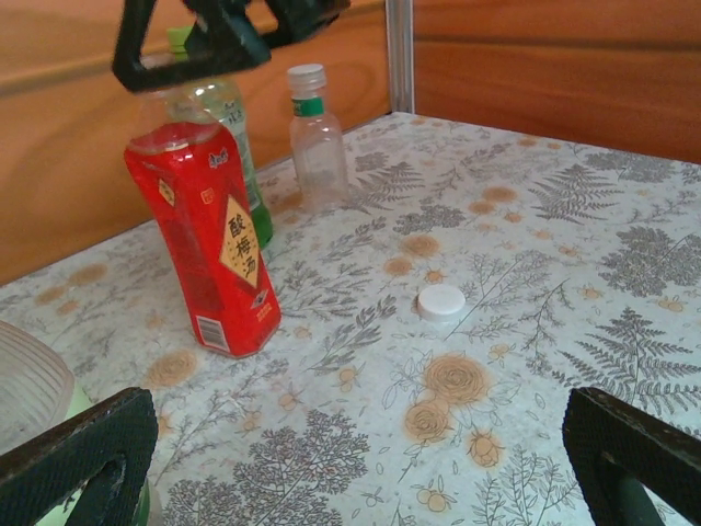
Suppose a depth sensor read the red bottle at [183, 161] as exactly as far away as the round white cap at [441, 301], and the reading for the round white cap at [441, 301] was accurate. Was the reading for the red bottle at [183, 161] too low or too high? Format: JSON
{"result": "too high"}
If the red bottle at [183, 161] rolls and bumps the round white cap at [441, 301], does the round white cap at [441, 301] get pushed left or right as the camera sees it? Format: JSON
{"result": "right"}
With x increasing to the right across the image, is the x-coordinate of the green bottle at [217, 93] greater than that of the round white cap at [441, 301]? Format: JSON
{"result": "no"}
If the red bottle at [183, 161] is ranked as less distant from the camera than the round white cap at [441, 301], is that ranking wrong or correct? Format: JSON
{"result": "correct"}
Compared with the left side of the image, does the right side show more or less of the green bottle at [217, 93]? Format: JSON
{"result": "less"}
